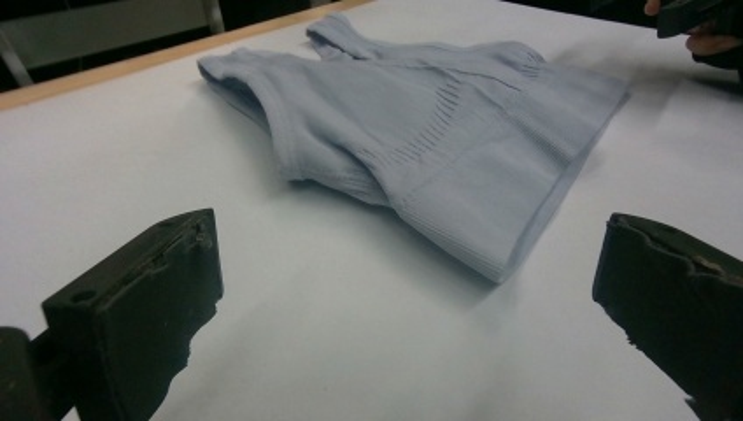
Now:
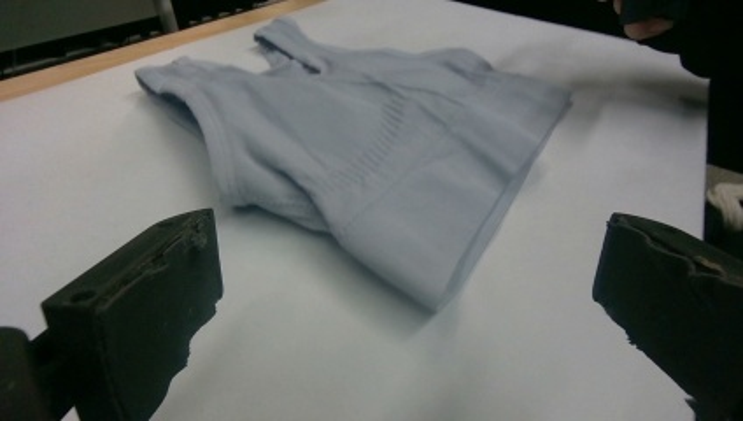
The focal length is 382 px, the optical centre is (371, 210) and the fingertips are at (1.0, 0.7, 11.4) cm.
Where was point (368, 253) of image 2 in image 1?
[429, 223]
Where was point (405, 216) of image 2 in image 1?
[463, 193]
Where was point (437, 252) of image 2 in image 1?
[496, 229]
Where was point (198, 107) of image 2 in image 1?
[259, 88]
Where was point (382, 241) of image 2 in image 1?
[442, 213]
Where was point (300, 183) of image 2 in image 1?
[359, 156]
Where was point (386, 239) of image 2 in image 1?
[446, 211]
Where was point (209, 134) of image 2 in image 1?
[270, 111]
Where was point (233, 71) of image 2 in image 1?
[291, 57]
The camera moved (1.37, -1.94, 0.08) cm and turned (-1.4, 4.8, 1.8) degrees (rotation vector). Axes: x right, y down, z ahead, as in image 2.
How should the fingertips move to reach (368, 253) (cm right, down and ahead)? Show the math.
In image 1: (429, 223)
Lens distortion: small
Without the rotation = (429, 223) rotated by (1.4, -4.8, -1.8) degrees = (397, 212)
Shift in y = 212 - 253 = -41 px
Pixels from centre = 212 - 210 = 2 px
Depth = (focal length * move down - pixels from centre * move ahead) / shift = (382 * (-1.94) - 2 * 0.08) / (-41) = (-741.08 - 0.16) / (-41) = -741.24 / (-41) = 18.1 cm
Right of the camera = (x - centre x) * depth / focal length = (368 - 371) * 18.1 / 382 = -0.1 cm
Down from the camera = (y - centre y) * depth / focal length = (253 - 210) * 18.1 / 382 = 2.0 cm
Offset = (right, down, depth) - fingertips = (-0.1, 2.0, 18.1) - (1.0, 0.7, 11.4) = (-1.1, 1.3, 6.7) cm
Between the fingers? no
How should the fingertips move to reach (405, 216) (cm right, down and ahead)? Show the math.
In image 1: (463, 193)
Lens distortion: small
Without the rotation = (463, 193) rotated by (1.4, -4.8, -1.8) degrees = (429, 182)
Shift in y = 182 - 216 = -34 px
Pixels from centre = 182 - 210 = -28 px
Depth = (focal length * move down - pixels from centre * move ahead) / shift = (382 * (-1.94) - (-28) * 0.08) / (-34) = (-741.08 - (-2.24)) / (-34) = -738.84 / (-34) = 21.7 cm
Right of the camera = (x - centre x) * depth / focal length = (405 - 371) * 21.7 / 382 = 1.9 cm
Down from the camera = (y - centre y) * depth / focal length = (216 - 210) * 21.7 / 382 = 0.3 cm
Offset = (right, down, depth) - fingertips = (1.9, 0.3, 21.7) - (1.0, 0.7, 11.4) = (0.9, -0.4, 10.3) cm
Between the fingers? no
